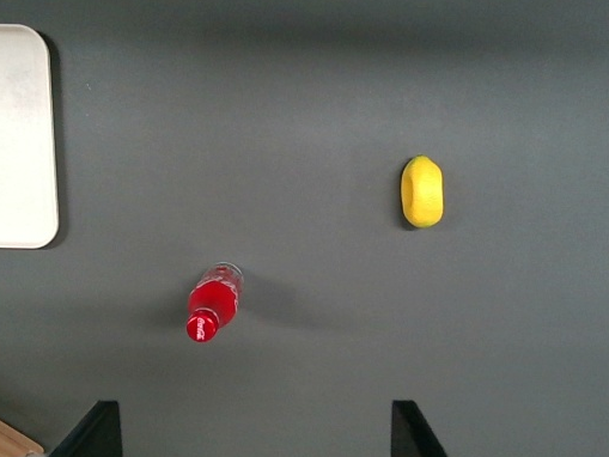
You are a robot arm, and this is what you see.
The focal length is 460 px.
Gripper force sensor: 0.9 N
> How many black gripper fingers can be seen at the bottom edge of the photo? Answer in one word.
Two
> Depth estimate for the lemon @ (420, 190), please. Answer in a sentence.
By my estimate, the lemon @ (420, 190) is 21.8 inches from the camera.
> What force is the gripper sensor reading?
The gripper force sensor reads 0.9 N.
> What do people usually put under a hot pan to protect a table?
A trivet or heatproof mat
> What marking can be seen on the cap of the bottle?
The cap has white lettering on it.
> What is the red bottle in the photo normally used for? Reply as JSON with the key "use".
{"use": "holding a drink"}
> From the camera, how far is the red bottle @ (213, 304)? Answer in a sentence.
The distance between the lens and the red bottle @ (213, 304) is 17.6 inches.
